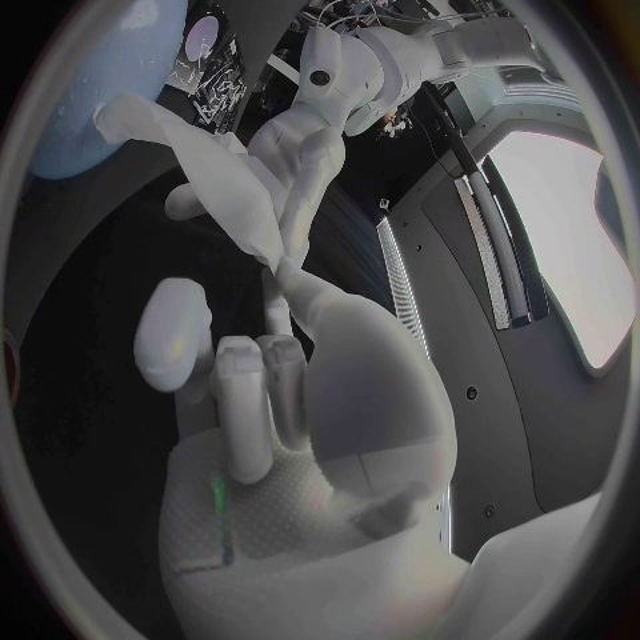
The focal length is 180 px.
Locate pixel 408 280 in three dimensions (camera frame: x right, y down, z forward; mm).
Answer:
(1058, -353, 1837)

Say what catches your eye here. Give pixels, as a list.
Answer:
- mask (223, 199)

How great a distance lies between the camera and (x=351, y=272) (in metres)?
1.321

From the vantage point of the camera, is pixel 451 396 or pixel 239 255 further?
pixel 451 396

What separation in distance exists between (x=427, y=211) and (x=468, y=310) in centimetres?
132.0

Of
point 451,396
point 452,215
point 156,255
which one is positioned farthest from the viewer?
point 452,215

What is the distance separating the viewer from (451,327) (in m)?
1.247

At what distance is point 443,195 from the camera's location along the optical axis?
1.733 meters

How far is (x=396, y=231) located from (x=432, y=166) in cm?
112.5

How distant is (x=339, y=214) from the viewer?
1.705m

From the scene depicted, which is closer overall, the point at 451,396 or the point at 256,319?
the point at 256,319

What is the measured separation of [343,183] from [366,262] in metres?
1.506

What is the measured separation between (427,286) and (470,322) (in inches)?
22.33

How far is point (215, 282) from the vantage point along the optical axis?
2.109ft

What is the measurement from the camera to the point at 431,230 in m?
1.768

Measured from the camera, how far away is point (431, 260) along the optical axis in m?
1.649

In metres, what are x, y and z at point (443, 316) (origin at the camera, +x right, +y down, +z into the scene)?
(1.133, -0.022, 1.341)

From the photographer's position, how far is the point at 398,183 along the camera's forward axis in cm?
235.8
